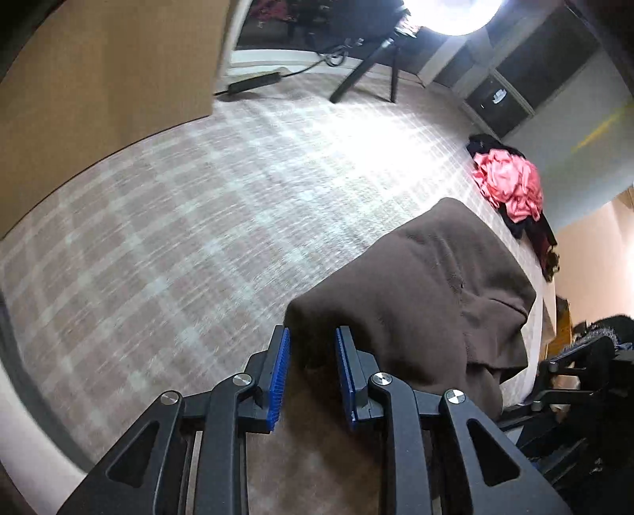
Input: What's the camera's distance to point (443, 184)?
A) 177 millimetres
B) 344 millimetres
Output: B) 344 millimetres
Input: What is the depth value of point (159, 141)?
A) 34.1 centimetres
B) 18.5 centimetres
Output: B) 18.5 centimetres
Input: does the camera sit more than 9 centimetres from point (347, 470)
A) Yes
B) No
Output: A) Yes
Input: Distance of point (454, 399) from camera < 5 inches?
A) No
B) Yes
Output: B) Yes
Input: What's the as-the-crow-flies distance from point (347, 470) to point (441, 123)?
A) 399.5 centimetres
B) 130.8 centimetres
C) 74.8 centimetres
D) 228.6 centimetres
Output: C) 74.8 centimetres
